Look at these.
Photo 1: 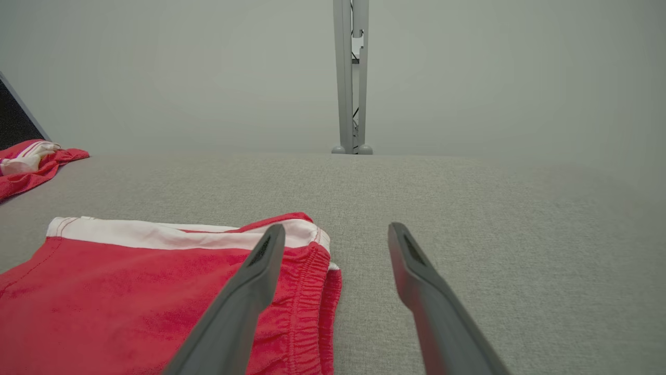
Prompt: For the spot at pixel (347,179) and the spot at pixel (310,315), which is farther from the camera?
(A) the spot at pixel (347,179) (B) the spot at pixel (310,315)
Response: A

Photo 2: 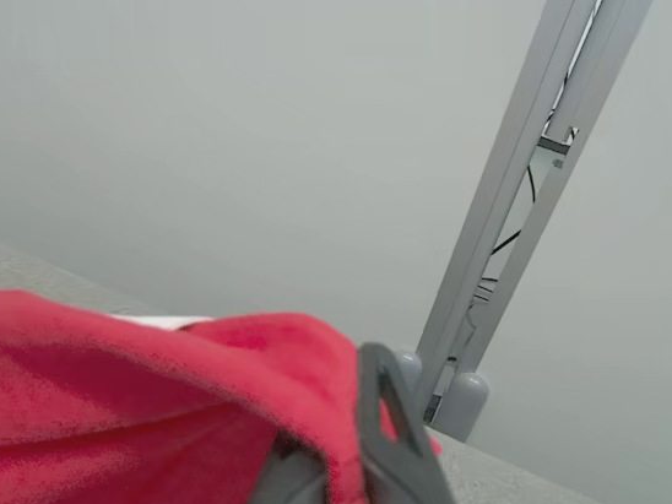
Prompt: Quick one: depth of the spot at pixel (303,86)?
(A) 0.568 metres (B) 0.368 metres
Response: A

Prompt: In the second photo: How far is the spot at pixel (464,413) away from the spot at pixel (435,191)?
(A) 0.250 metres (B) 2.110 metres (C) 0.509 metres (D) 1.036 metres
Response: A

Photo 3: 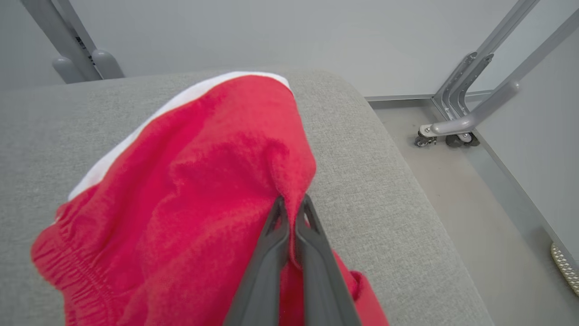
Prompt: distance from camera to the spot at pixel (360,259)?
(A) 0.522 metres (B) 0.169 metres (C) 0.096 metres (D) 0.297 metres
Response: B

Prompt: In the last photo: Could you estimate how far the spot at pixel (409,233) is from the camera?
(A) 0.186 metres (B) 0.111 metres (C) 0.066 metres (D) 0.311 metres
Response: A

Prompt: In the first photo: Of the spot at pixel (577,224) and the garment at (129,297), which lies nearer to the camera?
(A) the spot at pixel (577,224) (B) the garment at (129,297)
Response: B

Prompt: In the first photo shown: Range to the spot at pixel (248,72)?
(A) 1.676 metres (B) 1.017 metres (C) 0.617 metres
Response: C

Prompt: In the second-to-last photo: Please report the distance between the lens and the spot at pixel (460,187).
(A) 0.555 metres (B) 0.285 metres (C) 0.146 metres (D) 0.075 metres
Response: A

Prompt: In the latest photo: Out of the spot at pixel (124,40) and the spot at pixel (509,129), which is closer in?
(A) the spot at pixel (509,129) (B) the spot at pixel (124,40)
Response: B

